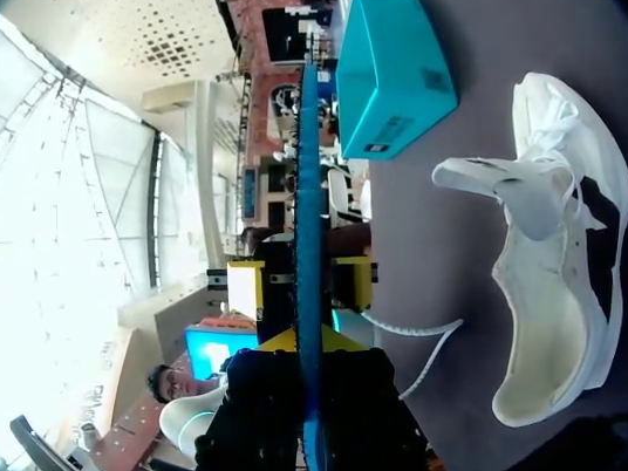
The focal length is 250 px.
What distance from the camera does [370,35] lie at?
0.956 ft

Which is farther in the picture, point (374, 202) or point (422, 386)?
point (374, 202)

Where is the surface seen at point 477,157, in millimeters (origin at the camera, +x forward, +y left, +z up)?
(286, -235, 112)

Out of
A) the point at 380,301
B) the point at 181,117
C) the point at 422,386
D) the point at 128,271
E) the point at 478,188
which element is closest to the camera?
the point at 478,188

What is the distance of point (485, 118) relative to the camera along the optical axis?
25.0 centimetres

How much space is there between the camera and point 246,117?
20.445 ft

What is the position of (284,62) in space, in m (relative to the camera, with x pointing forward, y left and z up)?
(5.756, 0.838, 4.925)

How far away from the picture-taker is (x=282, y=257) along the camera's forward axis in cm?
18.9

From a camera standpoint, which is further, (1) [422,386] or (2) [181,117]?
(2) [181,117]

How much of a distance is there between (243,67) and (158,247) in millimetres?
6029

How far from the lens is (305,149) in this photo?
0.262 feet

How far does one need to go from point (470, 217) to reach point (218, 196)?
300.67 inches

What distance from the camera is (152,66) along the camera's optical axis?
470.2cm

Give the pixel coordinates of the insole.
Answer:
(306, 182)

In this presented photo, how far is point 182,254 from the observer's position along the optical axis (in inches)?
279.83

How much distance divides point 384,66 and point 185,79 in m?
7.688

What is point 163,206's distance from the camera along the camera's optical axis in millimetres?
6778

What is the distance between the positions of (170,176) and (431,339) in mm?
8156
